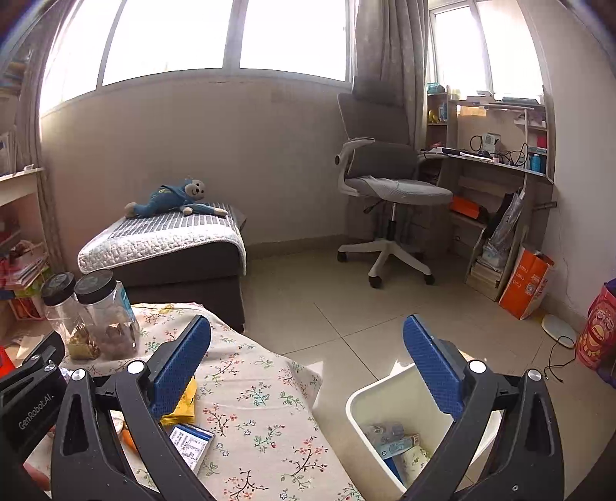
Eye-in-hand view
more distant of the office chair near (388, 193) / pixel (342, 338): The office chair near (388, 193).
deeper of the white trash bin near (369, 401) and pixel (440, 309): Pixel (440, 309).
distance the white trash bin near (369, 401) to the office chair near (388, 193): 81.9 cm.
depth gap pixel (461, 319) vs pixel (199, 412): 59.5 cm.
